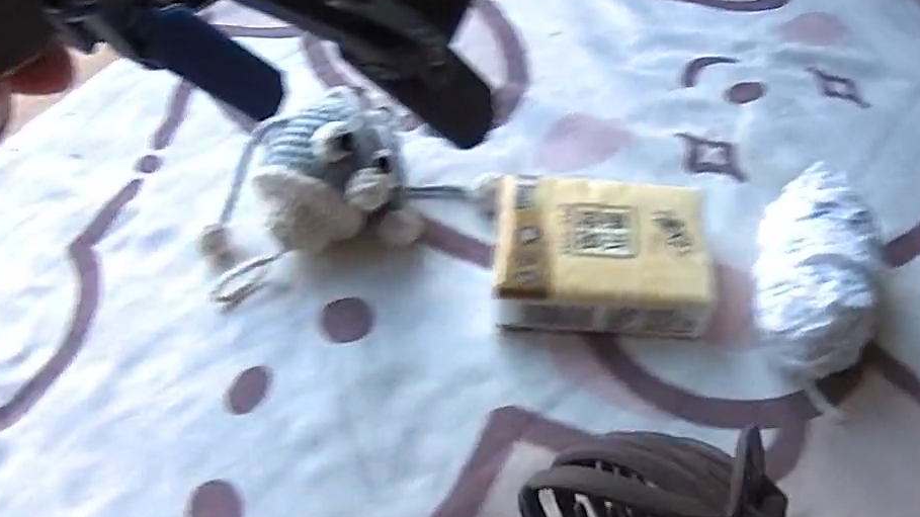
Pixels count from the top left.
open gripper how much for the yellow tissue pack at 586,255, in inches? The width of the yellow tissue pack at 586,255 is 3.0in.
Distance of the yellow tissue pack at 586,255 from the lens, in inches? Along the camera's viewing axis, the yellow tissue pack at 586,255 is 10.1in out.
